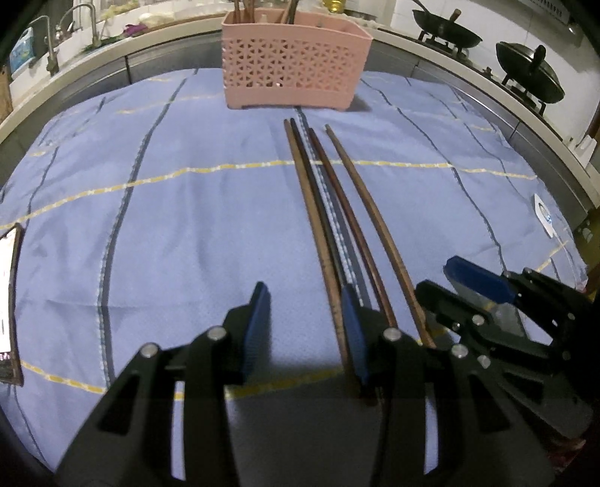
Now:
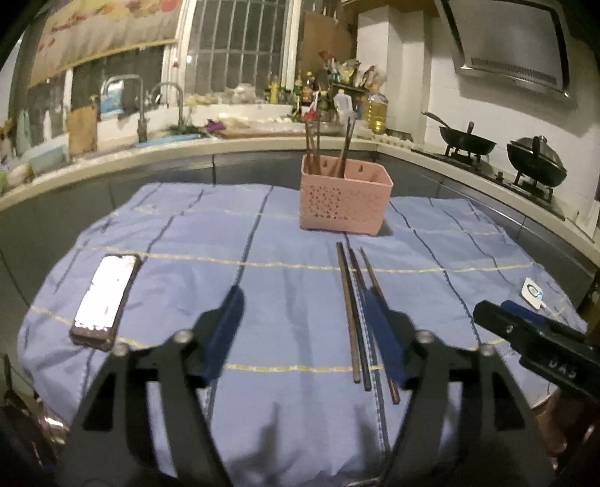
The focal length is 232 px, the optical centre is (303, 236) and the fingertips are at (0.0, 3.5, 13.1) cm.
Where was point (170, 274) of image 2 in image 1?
[43, 239]
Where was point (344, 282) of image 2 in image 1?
[305, 186]
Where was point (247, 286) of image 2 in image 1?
[133, 224]
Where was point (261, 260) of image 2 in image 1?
[159, 171]
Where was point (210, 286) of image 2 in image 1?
[87, 243]
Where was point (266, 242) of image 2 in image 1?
[171, 140]
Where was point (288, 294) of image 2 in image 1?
[201, 224]
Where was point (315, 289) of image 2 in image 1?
[251, 206]
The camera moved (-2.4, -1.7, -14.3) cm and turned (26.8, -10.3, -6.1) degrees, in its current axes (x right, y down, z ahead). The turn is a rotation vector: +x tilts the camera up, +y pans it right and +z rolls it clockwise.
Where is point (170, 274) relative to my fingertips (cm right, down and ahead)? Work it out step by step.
Match in image 1: (43, 239)
Lens distortion: too large to triangulate
Estimated depth ≈ 27.5 cm
Right of the camera ≈ -18.2 cm
Down from the camera ≈ 5.2 cm
Offset = (right, down, depth) − fingertips = (-18.2, 5.2, 27.5) − (0.0, 3.5, 13.1) = (-18.2, 1.7, 14.4) cm
Between the fingers? no
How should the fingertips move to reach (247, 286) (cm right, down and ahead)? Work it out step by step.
Match in image 1: (133, 224)
Lens distortion: too large to triangulate
Estimated depth ≈ 28.0 cm
Right of the camera ≈ -7.1 cm
Down from the camera ≈ 6.3 cm
Offset = (right, down, depth) − fingertips = (-7.1, 6.3, 28.0) − (0.0, 3.5, 13.1) = (-7.1, 2.8, 14.9) cm
Between the fingers? no
